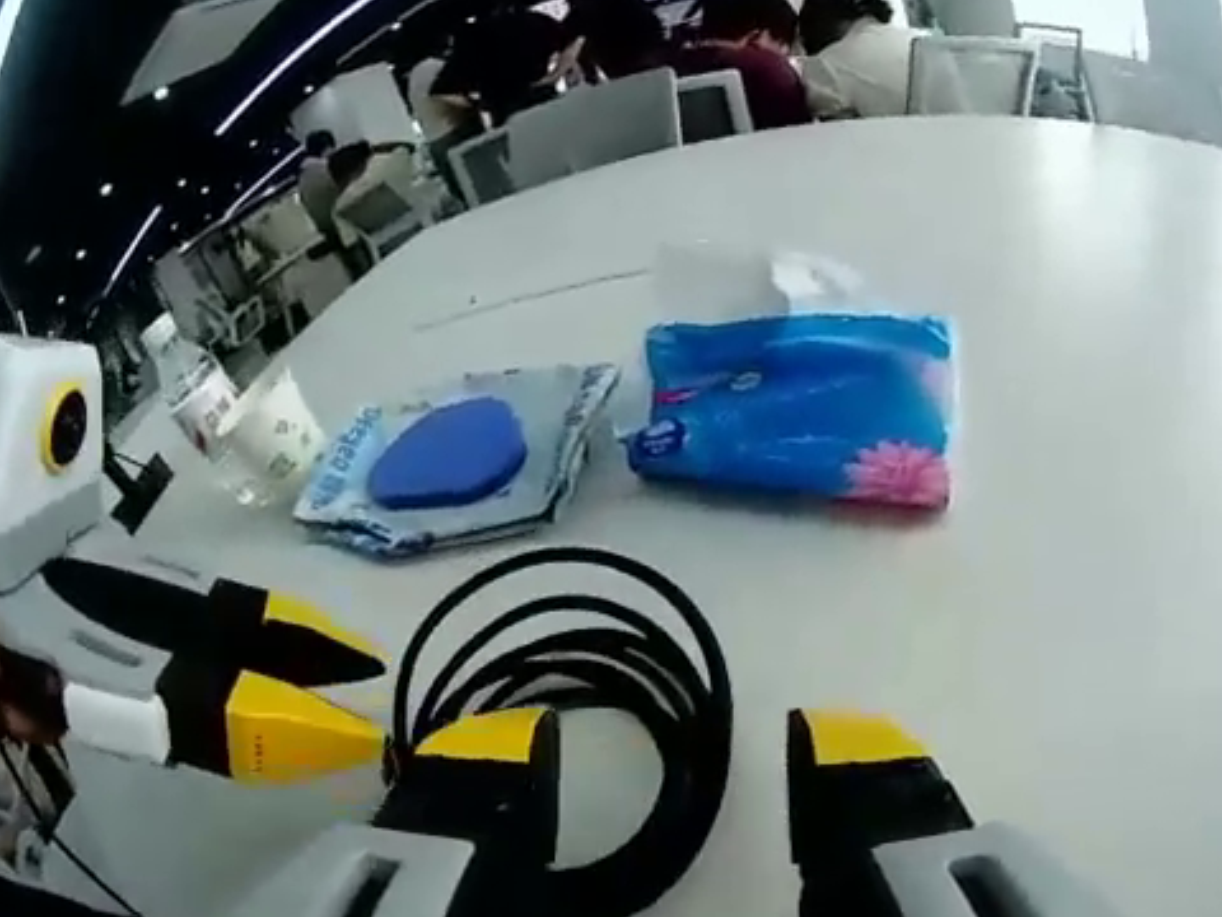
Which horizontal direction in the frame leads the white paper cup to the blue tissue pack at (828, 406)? right
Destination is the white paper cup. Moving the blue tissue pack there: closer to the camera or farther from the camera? farther
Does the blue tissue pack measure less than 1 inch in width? no
